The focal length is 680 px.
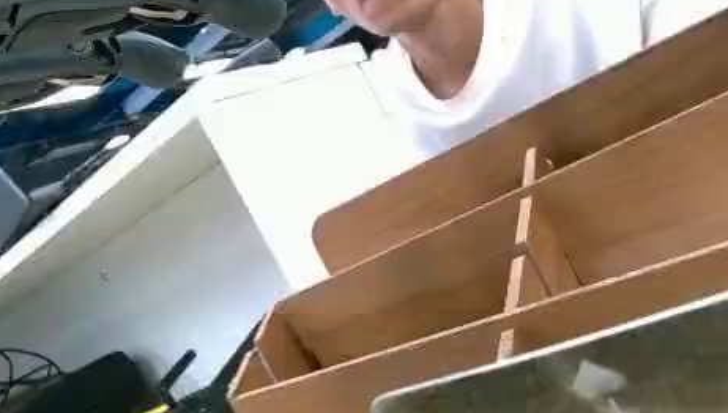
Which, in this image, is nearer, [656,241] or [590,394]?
[590,394]

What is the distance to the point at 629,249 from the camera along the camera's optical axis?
195mm

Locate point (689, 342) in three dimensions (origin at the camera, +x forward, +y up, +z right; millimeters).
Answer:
(65, -13, 30)

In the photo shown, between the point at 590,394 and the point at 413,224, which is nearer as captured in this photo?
the point at 590,394

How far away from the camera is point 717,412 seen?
0.220 ft

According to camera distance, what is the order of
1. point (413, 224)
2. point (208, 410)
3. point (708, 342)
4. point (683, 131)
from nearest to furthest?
1. point (708, 342)
2. point (683, 131)
3. point (413, 224)
4. point (208, 410)

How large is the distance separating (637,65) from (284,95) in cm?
28.3

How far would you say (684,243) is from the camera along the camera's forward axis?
0.189 meters

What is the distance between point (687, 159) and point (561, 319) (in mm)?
60

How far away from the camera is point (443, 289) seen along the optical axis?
219 millimetres

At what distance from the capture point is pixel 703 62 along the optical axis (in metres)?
0.200

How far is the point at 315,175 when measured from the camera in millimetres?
443

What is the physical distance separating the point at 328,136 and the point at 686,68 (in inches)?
11.50

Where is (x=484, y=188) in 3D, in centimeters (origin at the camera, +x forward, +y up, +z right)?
(23.5, 0.5, 3.9)

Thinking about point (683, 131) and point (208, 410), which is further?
point (208, 410)

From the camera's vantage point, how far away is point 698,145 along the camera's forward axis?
18.1 centimetres

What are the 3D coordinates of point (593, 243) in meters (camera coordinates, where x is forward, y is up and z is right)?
(0.198, -0.011, 0.063)

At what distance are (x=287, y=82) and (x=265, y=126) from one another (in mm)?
51

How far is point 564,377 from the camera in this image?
0.235 feet

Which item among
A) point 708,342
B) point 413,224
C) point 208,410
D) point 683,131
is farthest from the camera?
point 208,410

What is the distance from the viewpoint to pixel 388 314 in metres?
0.231
